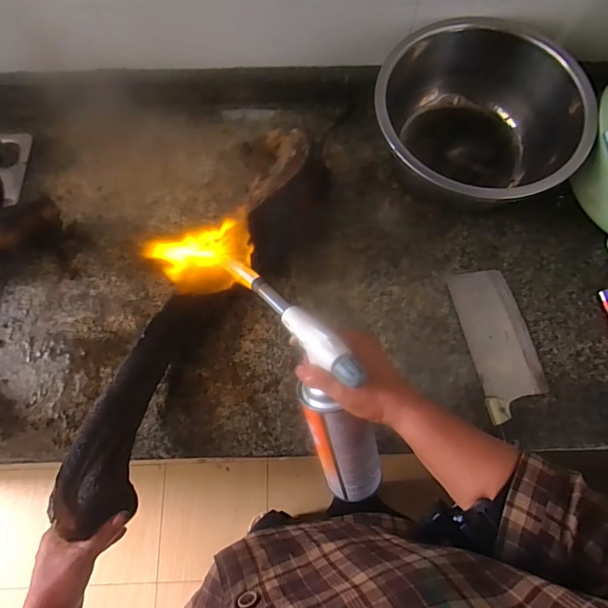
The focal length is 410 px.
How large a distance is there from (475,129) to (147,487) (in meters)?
1.189

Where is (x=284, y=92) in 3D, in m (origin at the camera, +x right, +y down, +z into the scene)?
(-0.032, -0.356, 0.694)

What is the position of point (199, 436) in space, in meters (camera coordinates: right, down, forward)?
(-0.134, 0.169, 0.530)

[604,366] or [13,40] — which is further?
[13,40]

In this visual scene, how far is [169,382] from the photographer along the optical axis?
55.3 cm

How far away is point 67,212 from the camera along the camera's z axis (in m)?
0.636

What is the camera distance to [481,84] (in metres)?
0.619

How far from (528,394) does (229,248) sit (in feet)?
1.424

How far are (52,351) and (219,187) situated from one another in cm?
33.7

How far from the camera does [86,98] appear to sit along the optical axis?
689mm

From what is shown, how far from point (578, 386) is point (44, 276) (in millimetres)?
764

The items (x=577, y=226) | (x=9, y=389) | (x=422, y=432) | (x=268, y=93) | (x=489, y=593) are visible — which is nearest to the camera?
(x=489, y=593)

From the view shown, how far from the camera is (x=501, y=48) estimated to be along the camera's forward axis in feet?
1.897

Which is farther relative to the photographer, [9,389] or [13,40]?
[13,40]

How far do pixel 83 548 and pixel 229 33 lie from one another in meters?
0.700

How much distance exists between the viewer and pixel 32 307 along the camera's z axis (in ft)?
1.929

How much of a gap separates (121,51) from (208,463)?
102.7 cm

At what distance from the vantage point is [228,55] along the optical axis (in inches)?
26.07

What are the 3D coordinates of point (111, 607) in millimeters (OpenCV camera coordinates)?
(-501, 790, 1084)

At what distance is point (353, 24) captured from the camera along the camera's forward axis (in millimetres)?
611

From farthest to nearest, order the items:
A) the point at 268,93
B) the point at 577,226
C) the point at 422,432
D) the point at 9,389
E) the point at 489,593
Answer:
the point at 268,93, the point at 577,226, the point at 9,389, the point at 422,432, the point at 489,593

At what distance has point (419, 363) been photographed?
0.570 m

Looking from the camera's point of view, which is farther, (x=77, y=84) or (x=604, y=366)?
(x=77, y=84)
